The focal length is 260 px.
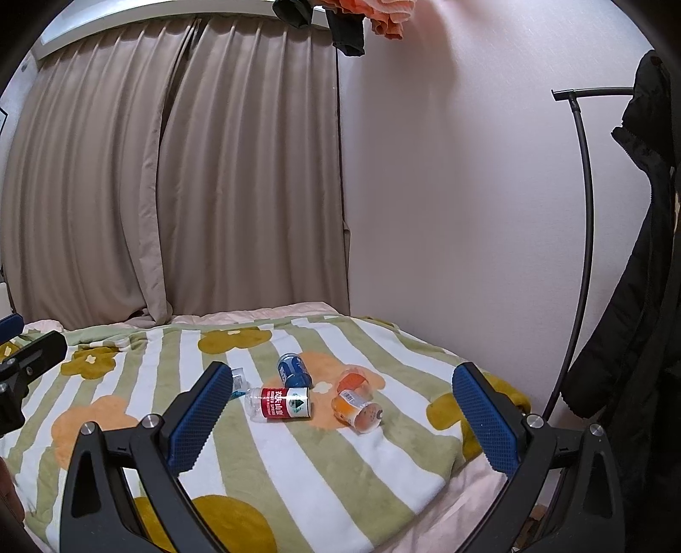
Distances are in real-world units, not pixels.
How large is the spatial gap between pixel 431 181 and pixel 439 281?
358mm

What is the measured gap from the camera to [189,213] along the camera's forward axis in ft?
3.429

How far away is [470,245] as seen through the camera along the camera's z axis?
0.732 metres

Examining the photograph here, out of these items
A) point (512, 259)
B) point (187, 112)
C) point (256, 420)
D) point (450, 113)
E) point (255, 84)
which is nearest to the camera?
point (256, 420)

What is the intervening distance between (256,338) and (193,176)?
85.4 cm

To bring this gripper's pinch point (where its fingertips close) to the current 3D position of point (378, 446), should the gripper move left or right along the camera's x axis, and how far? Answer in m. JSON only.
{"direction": "right", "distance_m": 0.059}

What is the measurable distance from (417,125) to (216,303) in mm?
1215

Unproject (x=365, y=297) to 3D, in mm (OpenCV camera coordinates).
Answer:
(116, 50, 1277)

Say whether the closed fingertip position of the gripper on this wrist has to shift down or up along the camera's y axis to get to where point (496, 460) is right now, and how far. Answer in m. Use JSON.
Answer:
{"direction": "down", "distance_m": 0.025}

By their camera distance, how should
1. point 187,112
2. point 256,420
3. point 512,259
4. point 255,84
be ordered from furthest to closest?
1. point 255,84
2. point 187,112
3. point 512,259
4. point 256,420

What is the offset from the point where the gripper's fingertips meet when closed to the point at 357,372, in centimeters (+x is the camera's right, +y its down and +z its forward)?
(3.1, 14.0, 39.4)

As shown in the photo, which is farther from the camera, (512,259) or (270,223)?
(270,223)

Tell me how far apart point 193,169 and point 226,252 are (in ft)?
1.495

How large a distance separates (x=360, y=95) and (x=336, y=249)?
86.4 cm

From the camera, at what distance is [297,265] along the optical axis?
1.360 meters

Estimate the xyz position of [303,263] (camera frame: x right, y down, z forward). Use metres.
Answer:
(-0.200, -0.126, 1.361)

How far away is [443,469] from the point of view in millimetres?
294

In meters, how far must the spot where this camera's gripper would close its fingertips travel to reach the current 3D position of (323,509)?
0.281

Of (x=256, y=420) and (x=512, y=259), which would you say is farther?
(x=512, y=259)

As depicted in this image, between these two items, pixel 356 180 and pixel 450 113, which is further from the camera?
pixel 356 180

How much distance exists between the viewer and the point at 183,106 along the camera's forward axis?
0.882 meters

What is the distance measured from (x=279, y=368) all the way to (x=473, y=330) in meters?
0.594

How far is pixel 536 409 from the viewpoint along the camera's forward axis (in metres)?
0.530

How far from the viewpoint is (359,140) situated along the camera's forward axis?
1.157 m

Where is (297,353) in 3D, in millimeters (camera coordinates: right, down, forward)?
(-118, 176, 681)

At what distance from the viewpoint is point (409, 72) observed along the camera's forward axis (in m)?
0.792

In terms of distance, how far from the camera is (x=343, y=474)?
31.0 centimetres
